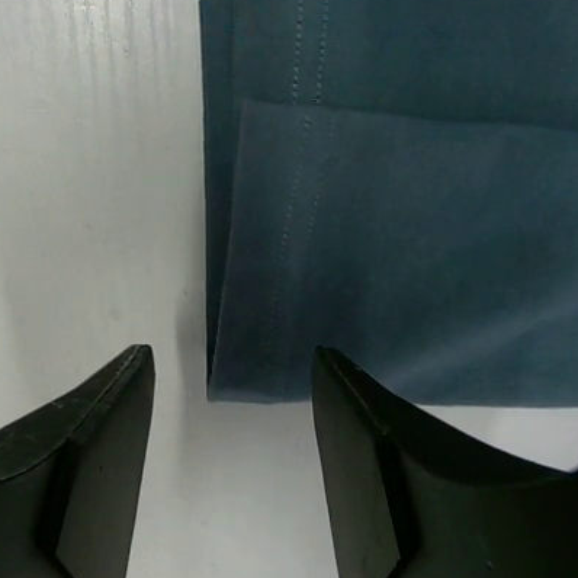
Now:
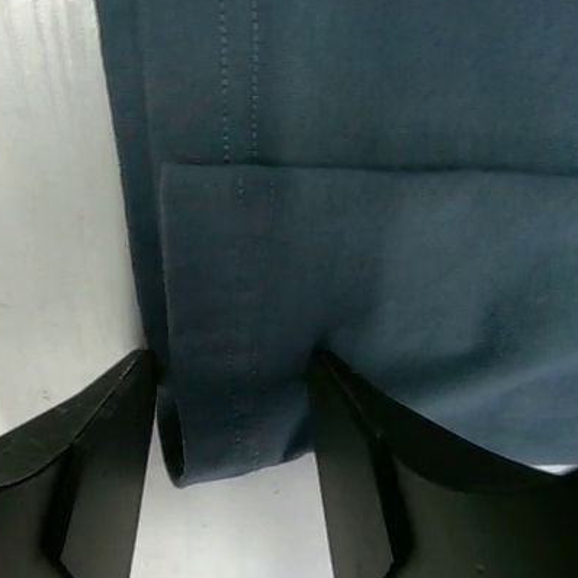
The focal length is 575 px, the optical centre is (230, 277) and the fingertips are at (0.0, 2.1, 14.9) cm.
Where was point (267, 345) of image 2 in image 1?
[311, 274]
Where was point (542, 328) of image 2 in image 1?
[561, 272]
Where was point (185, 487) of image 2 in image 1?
[216, 401]
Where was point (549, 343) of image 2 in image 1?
[567, 286]
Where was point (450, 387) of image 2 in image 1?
[478, 325]
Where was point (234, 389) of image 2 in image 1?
[270, 326]
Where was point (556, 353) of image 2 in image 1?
[574, 296]
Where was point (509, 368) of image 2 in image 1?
[531, 308]
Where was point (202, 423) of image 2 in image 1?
[236, 346]
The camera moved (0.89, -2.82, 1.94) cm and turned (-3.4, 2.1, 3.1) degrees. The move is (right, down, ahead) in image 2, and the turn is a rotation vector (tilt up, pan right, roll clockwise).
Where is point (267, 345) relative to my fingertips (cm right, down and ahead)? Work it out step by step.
In image 1: (311, 274)
Lens distortion: small
With the camera's turn undone = (311, 274) rotated by (3.4, -2.1, -3.1) degrees = (289, 236)
Shift in y = 236 - 345 = -109 px
Pixels from centre = 236 - 277 = -41 px
Depth = (focal length · move down - pixels from centre · move ahead) / shift = (575 · (-2.82) - (-41) · 1.94) / (-109) = (-1621.5 - (-79.54)) / (-109) = -1541.96 / (-109) = 14.1 cm
Right of the camera = (x - centre x) · depth / focal length = (267 - 230) · 14.1 / 575 = 0.9 cm
Down from the camera = (y - centre y) · depth / focal length = (345 - 277) · 14.1 / 575 = 1.7 cm
Offset = (right, down, depth) - fingertips = (0.9, 1.7, 14.1) - (0.0, 2.1, 14.9) = (0.9, -0.4, -0.8) cm
Between the fingers? yes
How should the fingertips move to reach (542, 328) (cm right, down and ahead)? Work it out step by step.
In image 1: (561, 272)
Lens distortion: small
With the camera's turn undone = (561, 272) rotated by (3.4, -2.1, -3.1) degrees = (533, 221)
Shift in y = 221 - 328 = -107 px
Pixels from centre = 221 - 277 = -56 px
Depth = (focal length · move down - pixels from centre · move ahead) / shift = (575 · (-2.82) - (-56) · 1.94) / (-107) = (-1621.5 - (-108.64)) / (-107) = -1512.86 / (-107) = 14.1 cm
Right of the camera ≈ 7.8 cm
Down from the camera ≈ 1.3 cm
Offset = (right, down, depth) - fingertips = (7.8, 1.3, 14.1) - (0.0, 2.1, 14.9) = (7.8, -0.8, -0.8) cm
Between the fingers? no
